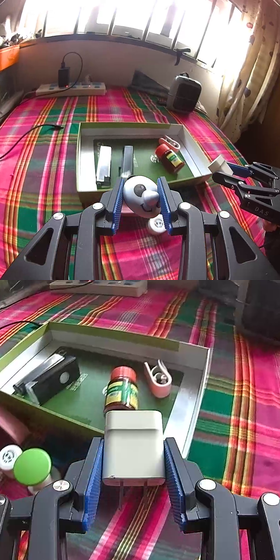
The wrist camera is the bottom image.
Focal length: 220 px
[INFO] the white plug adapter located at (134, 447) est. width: 31 millimetres
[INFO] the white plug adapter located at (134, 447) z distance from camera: 108 millimetres
